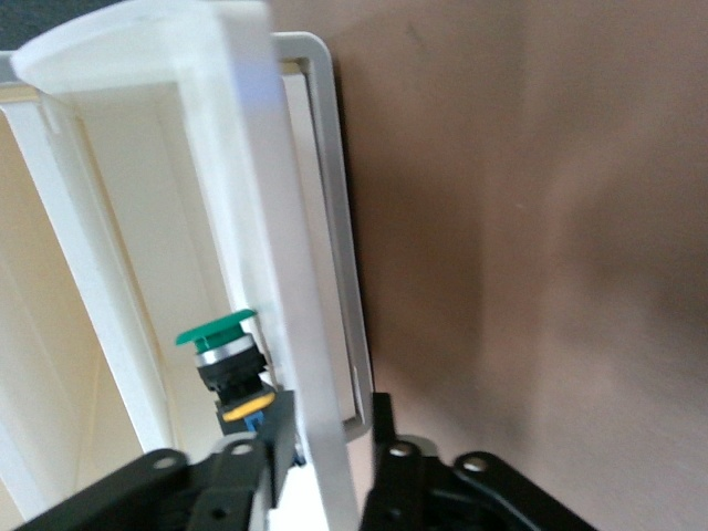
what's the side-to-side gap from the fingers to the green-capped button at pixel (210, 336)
Around 5.8 centimetres to the left.
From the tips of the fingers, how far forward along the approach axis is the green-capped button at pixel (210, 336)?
Something like 3.6 centimetres.
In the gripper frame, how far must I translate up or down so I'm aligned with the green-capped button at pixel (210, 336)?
Go 2.8 centimetres up.
